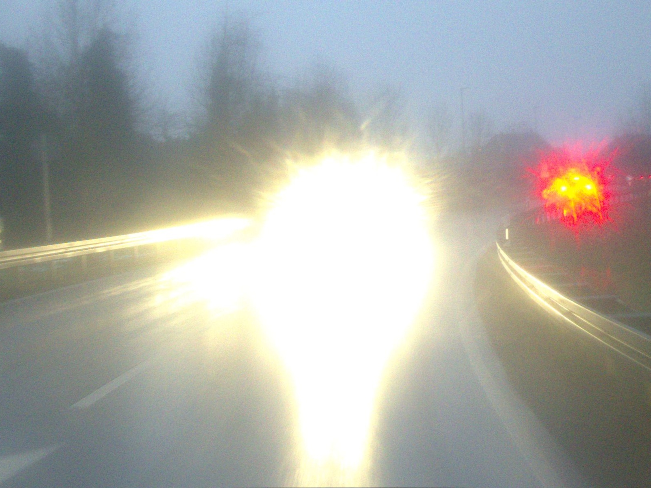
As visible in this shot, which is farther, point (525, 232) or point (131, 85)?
point (131, 85)

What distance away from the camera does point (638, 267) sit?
31595 mm

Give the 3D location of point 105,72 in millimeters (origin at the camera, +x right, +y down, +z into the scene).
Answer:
(-5989, -4653, 38022)

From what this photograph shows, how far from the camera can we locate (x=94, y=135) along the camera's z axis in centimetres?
3781

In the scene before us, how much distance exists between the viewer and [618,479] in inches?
326

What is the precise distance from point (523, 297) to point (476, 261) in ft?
3.39

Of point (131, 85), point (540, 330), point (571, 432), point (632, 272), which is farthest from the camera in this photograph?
point (131, 85)

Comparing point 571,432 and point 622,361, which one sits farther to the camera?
point 622,361

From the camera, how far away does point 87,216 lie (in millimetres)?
66519

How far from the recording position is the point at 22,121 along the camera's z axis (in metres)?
71.4

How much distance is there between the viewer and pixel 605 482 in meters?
8.25

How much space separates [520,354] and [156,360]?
13.5 feet

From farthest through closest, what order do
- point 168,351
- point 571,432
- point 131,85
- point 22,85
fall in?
point 22,85, point 131,85, point 168,351, point 571,432

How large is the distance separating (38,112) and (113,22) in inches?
1340

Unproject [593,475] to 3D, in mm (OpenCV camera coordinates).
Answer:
(1624, 1392, 8416)

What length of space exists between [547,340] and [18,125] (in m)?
58.0

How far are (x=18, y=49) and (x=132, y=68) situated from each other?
34.7m

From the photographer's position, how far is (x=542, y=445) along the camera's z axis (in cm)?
937

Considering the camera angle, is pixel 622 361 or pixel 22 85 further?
pixel 22 85

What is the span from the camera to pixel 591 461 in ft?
29.2

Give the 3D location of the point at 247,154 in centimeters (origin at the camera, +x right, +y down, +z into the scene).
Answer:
(-300, -339, 5336)

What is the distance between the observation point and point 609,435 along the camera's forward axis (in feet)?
33.1

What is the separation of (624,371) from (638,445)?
2914 mm
